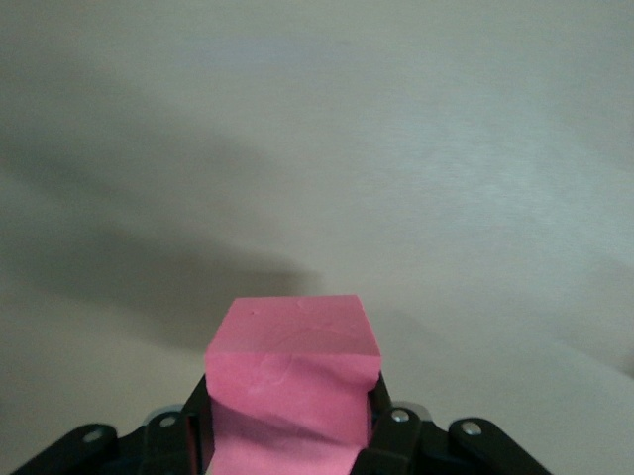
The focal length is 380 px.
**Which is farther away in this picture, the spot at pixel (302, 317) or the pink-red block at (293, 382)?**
the spot at pixel (302, 317)

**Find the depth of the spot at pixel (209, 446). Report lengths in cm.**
roughly 12.7 cm

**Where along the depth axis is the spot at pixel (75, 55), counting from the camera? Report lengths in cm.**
roughly 20.2 cm

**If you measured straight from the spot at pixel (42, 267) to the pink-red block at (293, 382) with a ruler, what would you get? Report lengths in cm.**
roughly 18.8 cm

